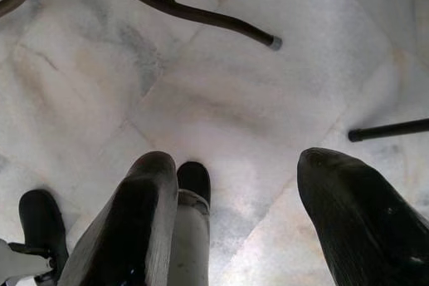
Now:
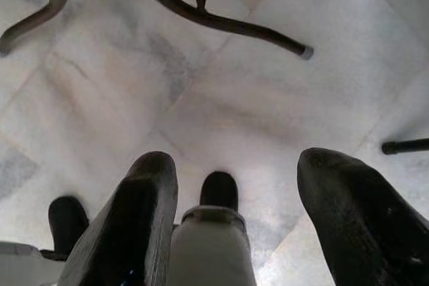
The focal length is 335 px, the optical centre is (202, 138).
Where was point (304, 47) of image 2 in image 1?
[273, 38]
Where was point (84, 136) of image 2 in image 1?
[54, 129]
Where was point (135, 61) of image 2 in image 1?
[106, 52]
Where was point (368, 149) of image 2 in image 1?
[336, 136]
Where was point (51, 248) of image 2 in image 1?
[22, 241]
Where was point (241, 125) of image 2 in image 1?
[213, 116]
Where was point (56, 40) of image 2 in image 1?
[23, 31]
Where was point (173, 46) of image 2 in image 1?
[144, 38]
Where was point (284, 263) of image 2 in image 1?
[256, 249]
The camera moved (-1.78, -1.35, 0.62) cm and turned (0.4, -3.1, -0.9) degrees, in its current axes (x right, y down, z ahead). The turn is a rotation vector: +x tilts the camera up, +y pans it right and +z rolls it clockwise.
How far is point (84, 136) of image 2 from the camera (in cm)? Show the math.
Same point in image 1: (54, 129)
Lens distortion: small
Corrected for the turn = (54, 129) rotated by (-0.4, 3.1, 0.9) degrees = (75, 129)
Shift in x = 75 − 84 = -9 px, too small to triangulate
Depth by eye ≈ 64.6 cm
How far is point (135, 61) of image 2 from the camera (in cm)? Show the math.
Same point in image 1: (106, 52)
Lens distortion: small
Corrected for the turn = (106, 52) rotated by (-0.4, 3.1, 0.9) degrees = (127, 54)
Shift in x = 127 − 135 = -8 px, too small to triangulate
Depth by eye ≈ 65.3 cm
